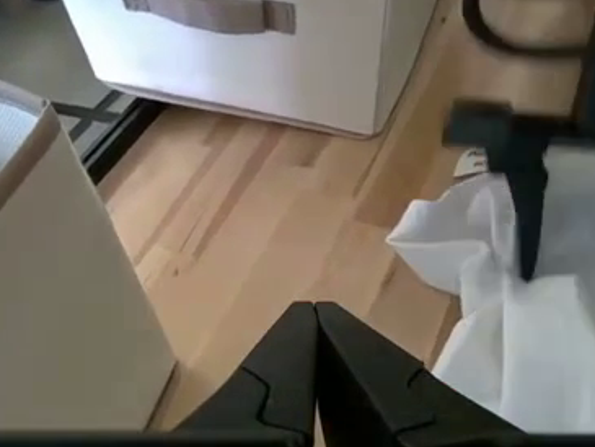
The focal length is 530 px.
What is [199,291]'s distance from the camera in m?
0.378

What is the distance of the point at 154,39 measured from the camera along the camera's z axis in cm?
45.2

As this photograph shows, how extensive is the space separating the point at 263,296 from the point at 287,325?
0.911 feet

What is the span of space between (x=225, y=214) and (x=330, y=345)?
347 mm

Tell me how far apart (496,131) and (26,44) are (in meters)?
3.206

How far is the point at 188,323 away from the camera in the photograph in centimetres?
36.2

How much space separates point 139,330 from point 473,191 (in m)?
0.229

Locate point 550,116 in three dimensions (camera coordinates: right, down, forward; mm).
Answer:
(129, -55, 277)

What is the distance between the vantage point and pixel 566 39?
0.503m

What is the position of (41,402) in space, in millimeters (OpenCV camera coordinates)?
(-106, 74, 212)

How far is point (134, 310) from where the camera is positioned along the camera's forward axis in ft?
0.900

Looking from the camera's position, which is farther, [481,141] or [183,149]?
[183,149]

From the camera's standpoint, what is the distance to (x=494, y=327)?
30.1cm

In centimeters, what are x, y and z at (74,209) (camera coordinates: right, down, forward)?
(-9.1, -0.6, 21.1)

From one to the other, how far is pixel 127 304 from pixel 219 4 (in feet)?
0.795

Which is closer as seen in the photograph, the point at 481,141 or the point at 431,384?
the point at 431,384

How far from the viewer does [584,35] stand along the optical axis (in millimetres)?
503

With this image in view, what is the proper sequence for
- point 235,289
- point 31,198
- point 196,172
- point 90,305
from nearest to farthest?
point 31,198 < point 90,305 < point 235,289 < point 196,172

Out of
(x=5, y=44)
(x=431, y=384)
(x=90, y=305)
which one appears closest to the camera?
(x=431, y=384)

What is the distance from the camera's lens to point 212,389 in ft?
1.069

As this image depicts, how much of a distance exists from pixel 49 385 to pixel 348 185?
10.74 inches

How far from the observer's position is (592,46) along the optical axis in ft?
0.841

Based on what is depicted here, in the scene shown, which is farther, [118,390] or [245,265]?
[245,265]
